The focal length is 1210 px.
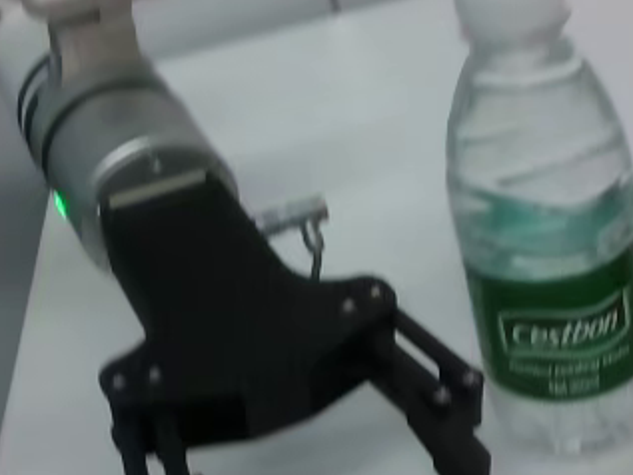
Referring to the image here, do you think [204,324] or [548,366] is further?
[548,366]

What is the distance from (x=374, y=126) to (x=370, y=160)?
3.9cm

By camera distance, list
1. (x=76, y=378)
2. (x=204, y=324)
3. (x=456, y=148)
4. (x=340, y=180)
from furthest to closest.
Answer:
(x=340, y=180), (x=76, y=378), (x=456, y=148), (x=204, y=324)

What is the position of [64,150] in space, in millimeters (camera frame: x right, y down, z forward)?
(-86, -30, 412)

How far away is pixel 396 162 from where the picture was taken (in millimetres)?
642

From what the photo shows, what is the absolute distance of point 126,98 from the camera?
0.418 m

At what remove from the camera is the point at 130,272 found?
0.363 metres

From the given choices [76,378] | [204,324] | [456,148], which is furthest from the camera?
[76,378]

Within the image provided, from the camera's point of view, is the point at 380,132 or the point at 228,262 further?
the point at 380,132

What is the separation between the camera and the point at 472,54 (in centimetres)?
37.5

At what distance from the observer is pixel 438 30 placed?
2.530 ft

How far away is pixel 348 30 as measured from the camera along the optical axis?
804mm

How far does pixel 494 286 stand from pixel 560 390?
4.5 cm

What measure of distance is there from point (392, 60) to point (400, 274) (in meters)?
0.234

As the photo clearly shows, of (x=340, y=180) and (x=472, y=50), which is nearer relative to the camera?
(x=472, y=50)

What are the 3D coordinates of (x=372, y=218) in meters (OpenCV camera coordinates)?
(0.028, -0.009, 0.598)

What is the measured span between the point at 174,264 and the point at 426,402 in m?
0.086

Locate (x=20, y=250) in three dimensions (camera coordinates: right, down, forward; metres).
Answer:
(-0.227, 0.010, 0.925)

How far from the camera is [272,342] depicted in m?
0.337

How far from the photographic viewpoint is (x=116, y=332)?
564 mm

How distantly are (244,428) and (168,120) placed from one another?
4.94 inches

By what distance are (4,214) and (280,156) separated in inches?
12.51

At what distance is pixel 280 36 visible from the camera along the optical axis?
0.822m
